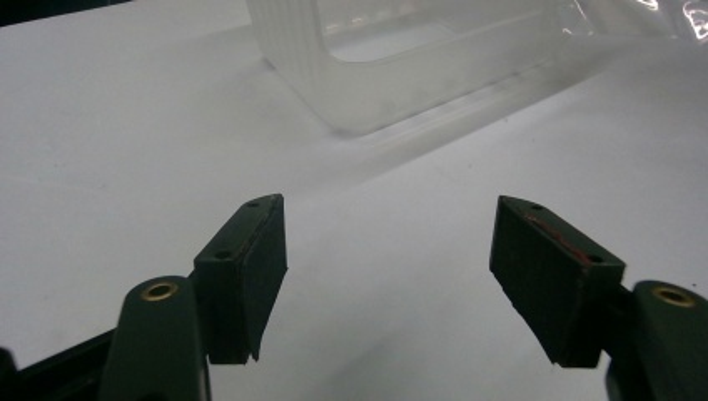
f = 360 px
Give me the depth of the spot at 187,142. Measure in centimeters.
21.4cm

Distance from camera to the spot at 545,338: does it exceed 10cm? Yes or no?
no

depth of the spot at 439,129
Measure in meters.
0.230m

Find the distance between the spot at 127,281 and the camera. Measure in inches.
6.2in

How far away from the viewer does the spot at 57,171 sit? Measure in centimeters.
19.8cm

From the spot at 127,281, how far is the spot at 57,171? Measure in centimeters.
9.2cm

